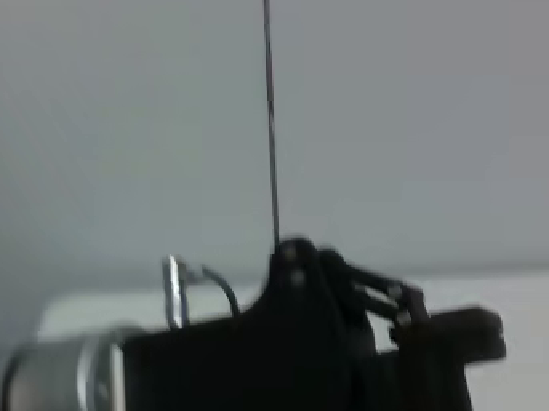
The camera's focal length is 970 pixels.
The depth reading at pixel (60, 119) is 28.2 in.
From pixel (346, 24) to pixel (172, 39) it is 4.9 in.
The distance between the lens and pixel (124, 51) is 27.5 in.
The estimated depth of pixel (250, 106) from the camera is 28.1 in.
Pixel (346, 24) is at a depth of 27.3 in.
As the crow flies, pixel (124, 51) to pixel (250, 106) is 3.9 in.
